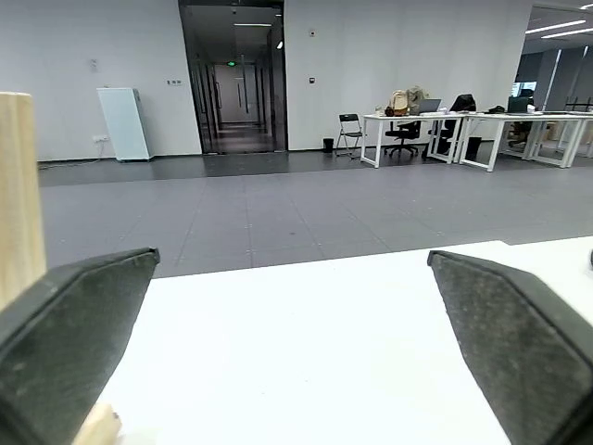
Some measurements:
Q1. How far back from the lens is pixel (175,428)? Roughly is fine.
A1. 20 centimeters

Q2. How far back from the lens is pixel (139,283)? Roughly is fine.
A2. 9 centimeters

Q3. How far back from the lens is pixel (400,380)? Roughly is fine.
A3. 24 centimeters

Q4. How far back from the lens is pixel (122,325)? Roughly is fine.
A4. 8 centimeters

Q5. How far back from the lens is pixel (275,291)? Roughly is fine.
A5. 34 centimeters

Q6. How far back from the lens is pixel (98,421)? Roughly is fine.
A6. 20 centimeters

